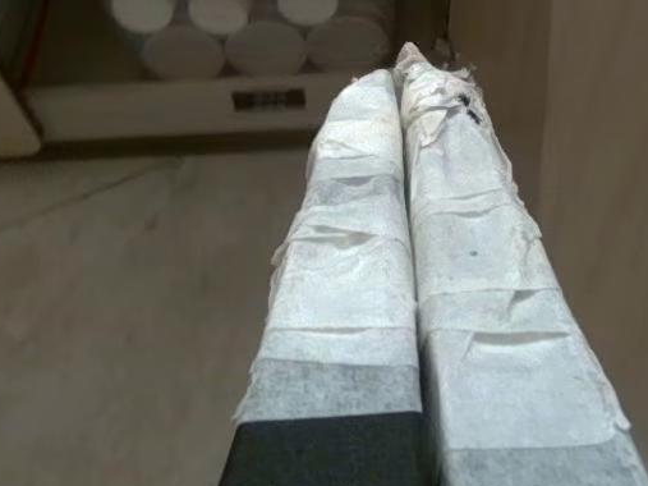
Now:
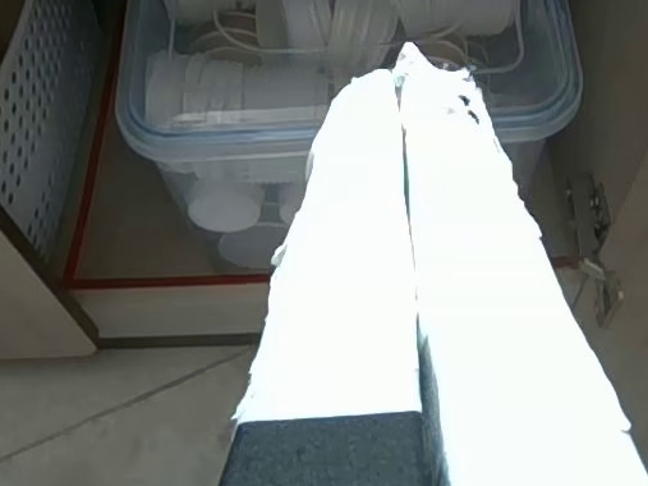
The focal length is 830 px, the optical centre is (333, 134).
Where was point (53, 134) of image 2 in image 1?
out of view
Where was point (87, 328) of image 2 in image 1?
[35, 126]
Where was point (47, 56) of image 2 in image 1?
out of view
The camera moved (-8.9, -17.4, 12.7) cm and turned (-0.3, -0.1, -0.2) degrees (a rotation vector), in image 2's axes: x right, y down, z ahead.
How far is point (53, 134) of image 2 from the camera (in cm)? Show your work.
Match in image 1: out of view, so can't triangulate
Depth by eye ≈ 69.7 cm
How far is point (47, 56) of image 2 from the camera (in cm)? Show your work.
Match in image 1: out of view, so can't triangulate
Depth by eye ≈ 68.0 cm
